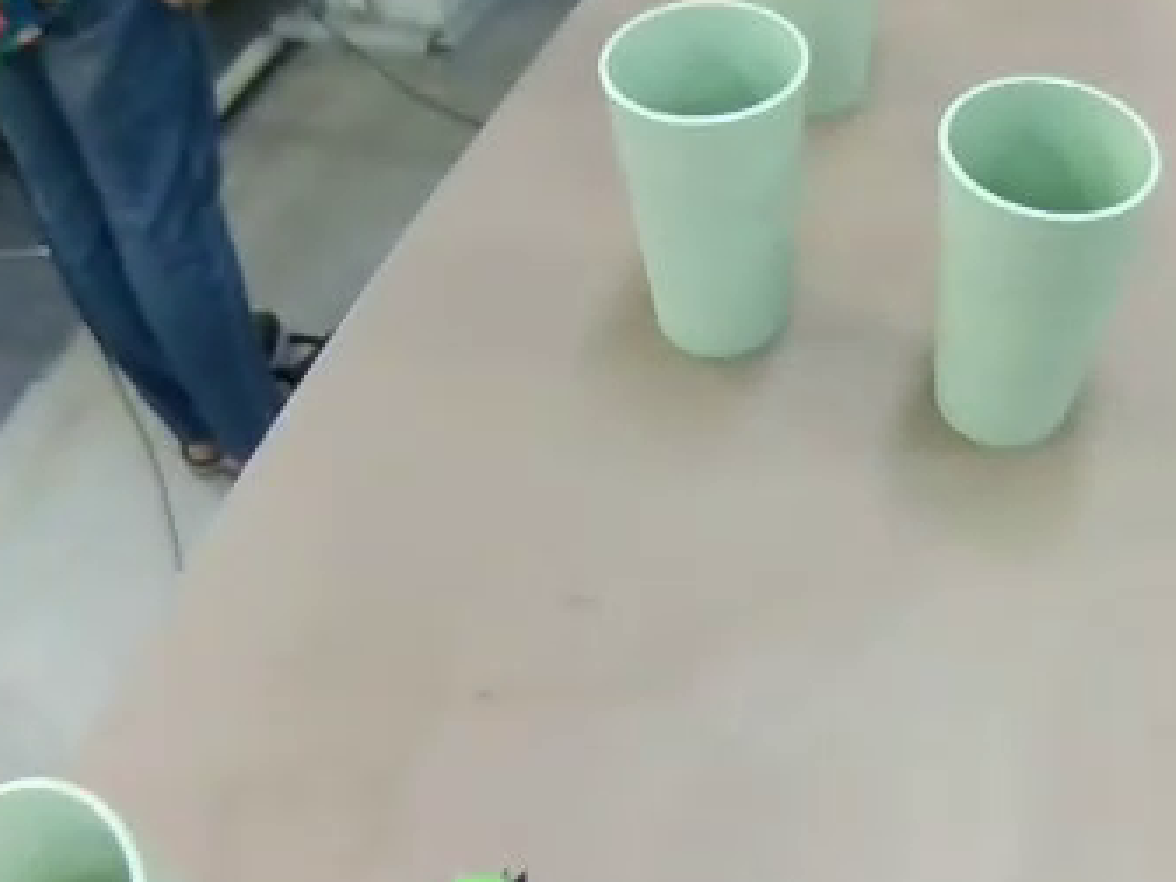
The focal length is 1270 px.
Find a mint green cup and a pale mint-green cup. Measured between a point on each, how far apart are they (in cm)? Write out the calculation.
Mint green cup: at (701, 75), depth ≈ 56.6 cm
Pale mint-green cup: at (1051, 169), depth ≈ 53.8 cm
Difference across the image ≈ 16.4 cm
Depth difference = 56.6 − 53.8 = 2.8 cm
Distance = √(difference across the image² + depth difference²) = √(16.4² + 2.8²) = 16.6 cm
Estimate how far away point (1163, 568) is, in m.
0.559
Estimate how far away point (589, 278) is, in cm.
66.6
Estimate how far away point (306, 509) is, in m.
0.588
